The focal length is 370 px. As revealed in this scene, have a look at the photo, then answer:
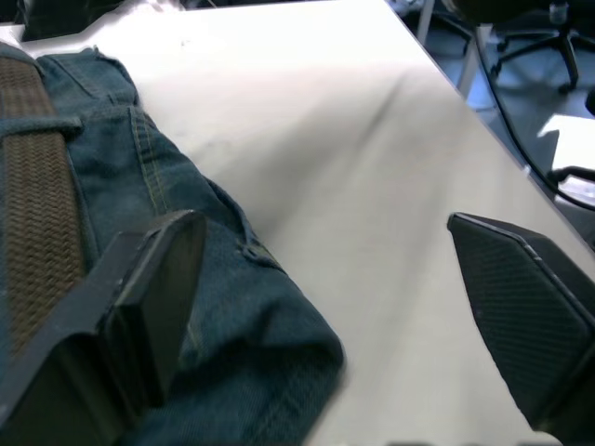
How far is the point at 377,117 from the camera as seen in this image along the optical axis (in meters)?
0.280

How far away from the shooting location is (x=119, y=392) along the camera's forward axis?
6.0 centimetres

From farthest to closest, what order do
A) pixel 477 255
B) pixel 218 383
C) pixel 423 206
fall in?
pixel 423 206, pixel 218 383, pixel 477 255

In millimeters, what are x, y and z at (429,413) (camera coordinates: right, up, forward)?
(45, -64, 121)

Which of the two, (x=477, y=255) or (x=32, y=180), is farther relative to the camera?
(x=32, y=180)

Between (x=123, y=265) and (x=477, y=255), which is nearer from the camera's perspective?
(x=123, y=265)

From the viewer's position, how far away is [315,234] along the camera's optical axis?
18.9 cm

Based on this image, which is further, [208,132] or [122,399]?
[208,132]

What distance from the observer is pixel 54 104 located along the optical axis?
288mm

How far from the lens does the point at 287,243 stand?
0.604ft

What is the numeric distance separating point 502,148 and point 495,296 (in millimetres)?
203

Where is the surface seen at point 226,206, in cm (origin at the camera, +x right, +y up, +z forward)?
(-3.9, 0.9, 20.9)

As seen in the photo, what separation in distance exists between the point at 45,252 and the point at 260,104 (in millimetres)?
192

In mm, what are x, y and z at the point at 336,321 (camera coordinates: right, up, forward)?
(17, -40, 149)

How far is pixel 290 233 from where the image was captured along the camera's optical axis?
190 millimetres

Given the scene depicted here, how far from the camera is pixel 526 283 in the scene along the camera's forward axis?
6.9cm

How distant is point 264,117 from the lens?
0.929ft

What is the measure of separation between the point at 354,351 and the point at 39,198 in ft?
0.605

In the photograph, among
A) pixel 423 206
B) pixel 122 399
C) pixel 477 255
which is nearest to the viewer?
pixel 122 399

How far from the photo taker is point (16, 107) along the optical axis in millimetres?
269

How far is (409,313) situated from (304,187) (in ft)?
0.327

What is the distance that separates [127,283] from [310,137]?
21.5 centimetres
